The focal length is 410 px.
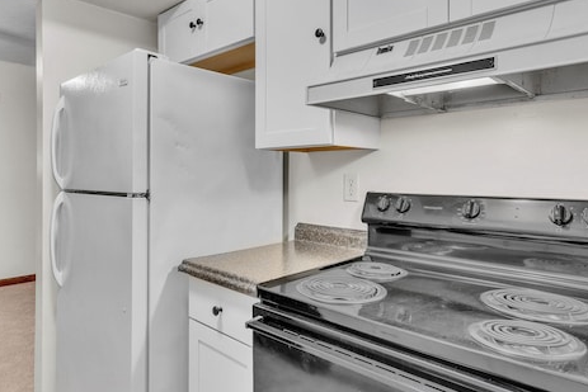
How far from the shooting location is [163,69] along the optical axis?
1.53m

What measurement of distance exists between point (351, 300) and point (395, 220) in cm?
61

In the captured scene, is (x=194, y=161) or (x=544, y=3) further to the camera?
(x=194, y=161)

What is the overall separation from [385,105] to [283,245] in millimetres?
804

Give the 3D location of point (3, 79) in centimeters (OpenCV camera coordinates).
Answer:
(-334, -134, 444)

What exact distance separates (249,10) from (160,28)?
31.0 inches

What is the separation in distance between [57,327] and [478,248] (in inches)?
76.1

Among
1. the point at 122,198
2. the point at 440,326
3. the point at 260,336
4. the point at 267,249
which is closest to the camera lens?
the point at 440,326

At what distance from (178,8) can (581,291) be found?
2168 millimetres

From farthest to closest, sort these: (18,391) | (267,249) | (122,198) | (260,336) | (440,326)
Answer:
(18,391), (267,249), (122,198), (260,336), (440,326)

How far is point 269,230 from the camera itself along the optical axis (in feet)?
6.62

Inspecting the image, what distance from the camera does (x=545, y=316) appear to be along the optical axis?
40.0 inches

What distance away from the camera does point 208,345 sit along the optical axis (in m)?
1.50

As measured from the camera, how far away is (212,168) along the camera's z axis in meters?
1.74

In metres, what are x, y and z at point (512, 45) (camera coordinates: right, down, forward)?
(0.54, -0.38, 1.04)

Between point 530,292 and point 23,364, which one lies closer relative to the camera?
point 530,292

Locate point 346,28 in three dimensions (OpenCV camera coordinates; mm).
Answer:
(184, -598, 1442)

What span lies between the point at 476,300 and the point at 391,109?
0.84 metres

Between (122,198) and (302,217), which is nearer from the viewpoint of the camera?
(122,198)

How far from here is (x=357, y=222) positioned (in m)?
1.88

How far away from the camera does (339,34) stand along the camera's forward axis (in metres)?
1.46

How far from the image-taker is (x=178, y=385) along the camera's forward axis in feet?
5.41

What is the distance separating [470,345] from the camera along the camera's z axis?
853 millimetres
